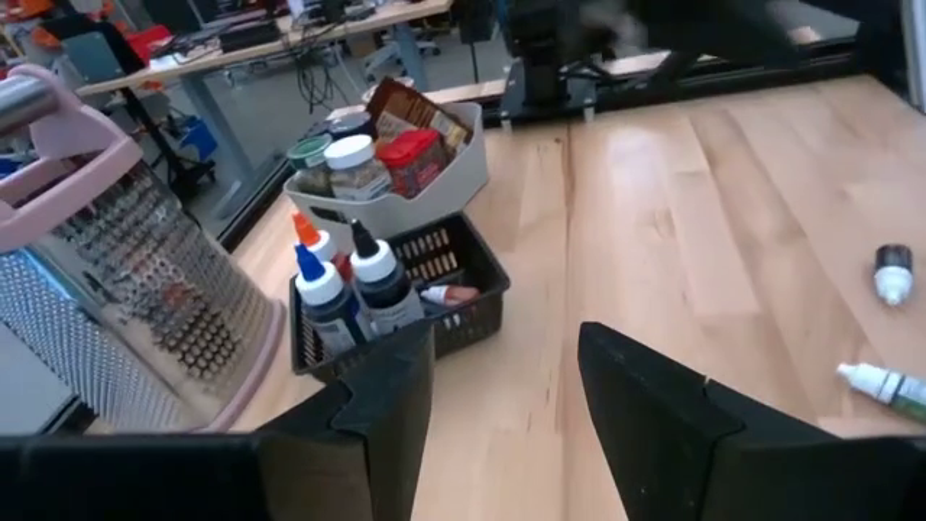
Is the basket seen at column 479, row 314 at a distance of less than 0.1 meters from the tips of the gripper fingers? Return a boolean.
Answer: false
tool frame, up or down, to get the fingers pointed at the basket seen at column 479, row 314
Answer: down
